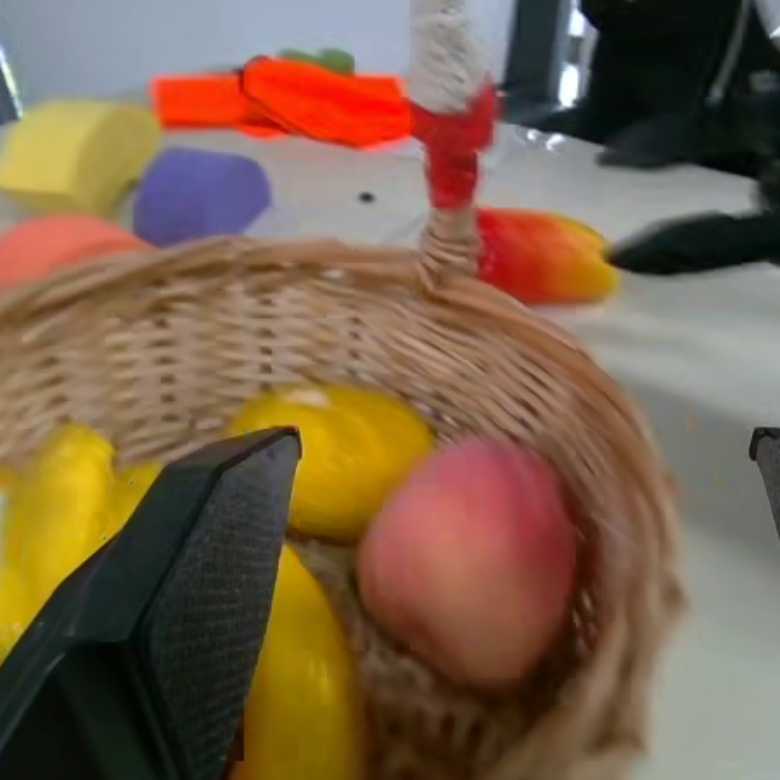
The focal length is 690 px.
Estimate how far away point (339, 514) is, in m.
0.230
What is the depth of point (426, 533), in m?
0.184
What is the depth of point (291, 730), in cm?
16.6
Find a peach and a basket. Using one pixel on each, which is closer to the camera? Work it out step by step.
Peach: at (467, 557), depth ≈ 18.1 cm
Basket: at (147, 348), depth ≈ 23.0 cm
Compare the depths: 18.1 < 23.0
Closer: peach
